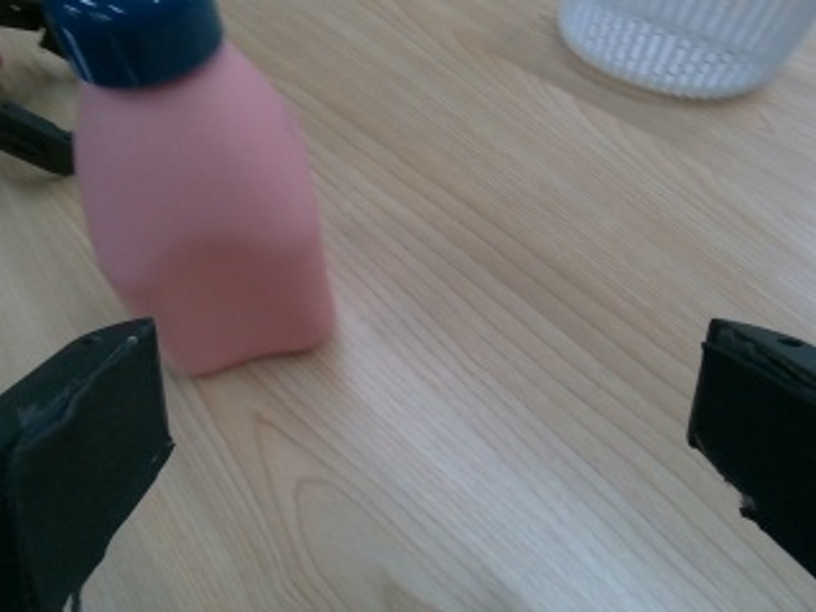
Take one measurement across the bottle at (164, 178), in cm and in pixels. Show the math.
Physical span ≈ 6.1 cm
Edges: (83, 196), (305, 148)
Span in pixels = √((305 - 83)² + (196 - 148)²) = 227 px
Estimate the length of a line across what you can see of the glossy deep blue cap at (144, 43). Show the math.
Physical span ≈ 3.5 cm
Edges: (59, 43), (220, 43)
Span in pixels = 220 - 59 = 161 px
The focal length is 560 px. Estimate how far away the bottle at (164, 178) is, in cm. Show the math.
Distance = focal length × physical span / span in pixels = 560 × 6.1 / 227 = 15.0 cm
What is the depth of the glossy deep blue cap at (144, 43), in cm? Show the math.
Distance = focal length × physical span / span in pixels = 560 × 3.5 / 161 = 12.2 cm
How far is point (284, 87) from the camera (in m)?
0.320
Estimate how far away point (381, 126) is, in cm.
29.5
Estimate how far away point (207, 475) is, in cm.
19.0
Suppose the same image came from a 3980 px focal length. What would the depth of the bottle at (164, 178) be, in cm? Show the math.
Distance = focal length × physical span / span in pixels = 3980 × 6.1 / 227 = 107.0 cm
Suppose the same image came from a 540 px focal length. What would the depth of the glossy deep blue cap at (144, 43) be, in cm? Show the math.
Distance = focal length × physical span / span in pixels = 540 × 3.5 / 161 = 11.7 cm
